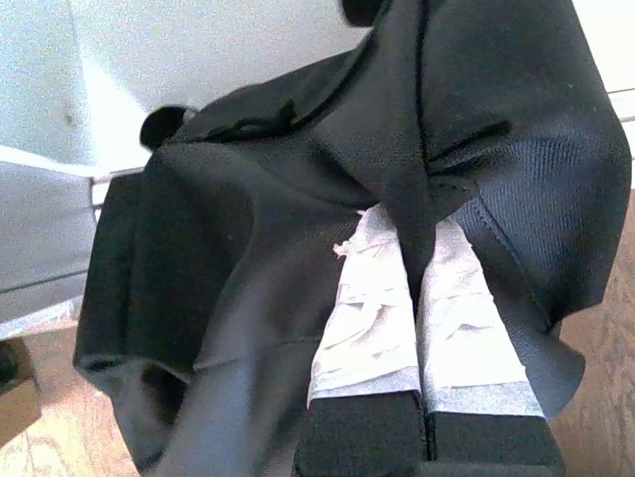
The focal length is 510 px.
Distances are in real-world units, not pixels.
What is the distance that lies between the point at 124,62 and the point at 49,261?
210mm

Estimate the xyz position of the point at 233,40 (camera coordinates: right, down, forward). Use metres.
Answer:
(-0.082, -0.193, 0.511)

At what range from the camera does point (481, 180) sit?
128mm

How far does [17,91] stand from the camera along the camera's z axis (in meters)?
0.387

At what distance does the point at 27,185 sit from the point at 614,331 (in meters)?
0.643

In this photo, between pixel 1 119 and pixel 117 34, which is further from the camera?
pixel 117 34

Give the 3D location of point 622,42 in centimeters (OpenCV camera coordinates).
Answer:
(33.5, -21.6, 54.4)

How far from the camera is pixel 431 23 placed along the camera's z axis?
162 millimetres

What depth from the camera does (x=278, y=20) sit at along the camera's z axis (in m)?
0.514

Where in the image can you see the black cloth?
[363,158]

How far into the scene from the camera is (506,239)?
0.135 meters

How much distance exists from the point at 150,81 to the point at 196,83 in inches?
1.66

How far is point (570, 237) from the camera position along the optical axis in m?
0.137

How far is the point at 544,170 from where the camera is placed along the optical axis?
128mm

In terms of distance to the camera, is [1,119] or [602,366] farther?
[602,366]

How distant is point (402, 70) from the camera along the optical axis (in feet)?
0.503

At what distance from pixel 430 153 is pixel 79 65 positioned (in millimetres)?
463

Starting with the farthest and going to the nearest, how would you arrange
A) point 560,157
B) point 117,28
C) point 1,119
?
point 117,28
point 1,119
point 560,157
